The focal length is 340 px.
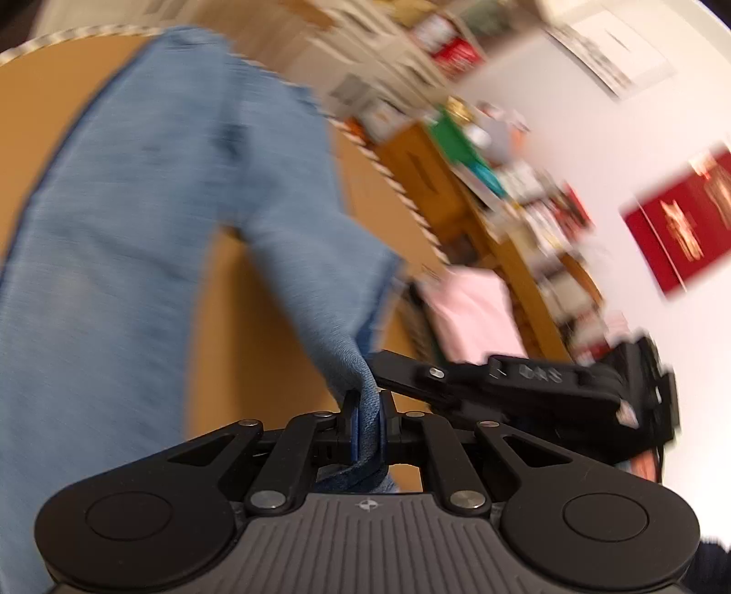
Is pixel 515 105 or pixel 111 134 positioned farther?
pixel 515 105

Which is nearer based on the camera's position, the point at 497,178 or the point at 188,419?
the point at 188,419

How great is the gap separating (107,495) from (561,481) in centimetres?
10.0

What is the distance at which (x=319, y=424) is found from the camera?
0.095 meters

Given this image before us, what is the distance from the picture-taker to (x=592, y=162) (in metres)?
1.029

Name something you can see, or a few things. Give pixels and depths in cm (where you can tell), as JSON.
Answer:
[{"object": "pink garment", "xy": [475, 310], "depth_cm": 45.2}, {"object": "round tan table", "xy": [41, 92]}]

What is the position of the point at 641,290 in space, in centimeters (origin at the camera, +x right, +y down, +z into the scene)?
(100.1, -11.2, 95.5)

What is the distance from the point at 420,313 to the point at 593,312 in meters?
0.748

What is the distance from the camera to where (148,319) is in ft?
0.616

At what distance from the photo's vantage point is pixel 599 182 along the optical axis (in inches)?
40.27

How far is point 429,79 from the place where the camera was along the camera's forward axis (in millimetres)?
1264

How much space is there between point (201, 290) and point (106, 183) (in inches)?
4.77

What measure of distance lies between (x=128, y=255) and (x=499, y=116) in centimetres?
136.3

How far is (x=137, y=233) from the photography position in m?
0.198

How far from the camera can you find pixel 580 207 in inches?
36.02

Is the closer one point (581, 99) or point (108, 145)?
point (108, 145)

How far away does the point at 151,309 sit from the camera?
192mm

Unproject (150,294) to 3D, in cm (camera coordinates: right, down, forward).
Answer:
(-14.6, -1.8, 19.5)
